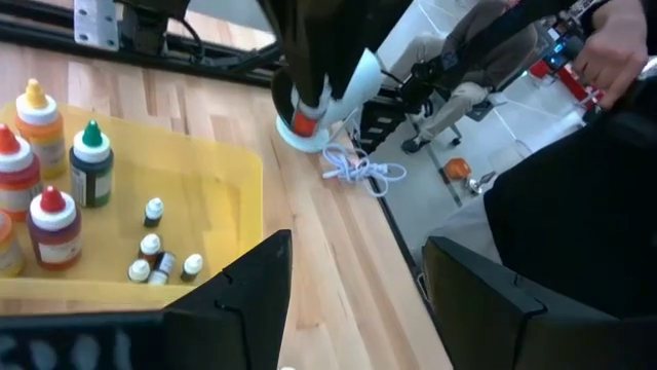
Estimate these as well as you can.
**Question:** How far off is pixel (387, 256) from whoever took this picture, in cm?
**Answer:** 54.4 centimeters

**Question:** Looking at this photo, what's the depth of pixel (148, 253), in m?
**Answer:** 0.336 meters

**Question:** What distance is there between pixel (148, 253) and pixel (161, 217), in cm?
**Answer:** 4.9 centimeters

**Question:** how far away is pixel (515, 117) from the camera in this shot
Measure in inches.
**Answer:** 131.9 inches

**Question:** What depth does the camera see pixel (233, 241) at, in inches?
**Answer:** 16.7 inches

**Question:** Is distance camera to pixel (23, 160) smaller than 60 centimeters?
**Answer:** yes

